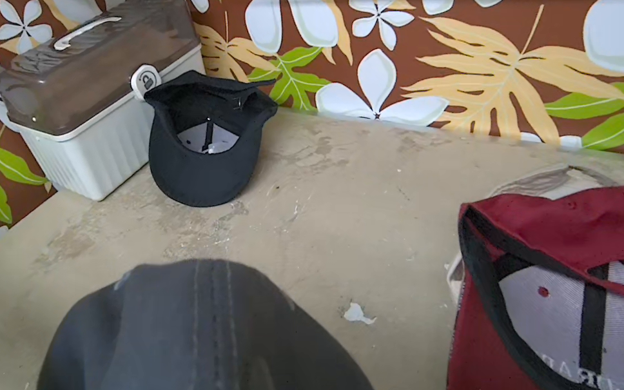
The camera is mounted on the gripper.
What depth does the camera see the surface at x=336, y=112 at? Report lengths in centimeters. 81.3 cm
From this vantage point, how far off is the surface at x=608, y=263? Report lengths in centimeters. 40.8 cm
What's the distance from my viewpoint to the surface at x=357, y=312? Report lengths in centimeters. 47.8 cm
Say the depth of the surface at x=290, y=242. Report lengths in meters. 0.559 m
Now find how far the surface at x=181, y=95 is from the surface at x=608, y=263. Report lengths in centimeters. 57.8 cm
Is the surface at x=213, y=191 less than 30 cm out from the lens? no
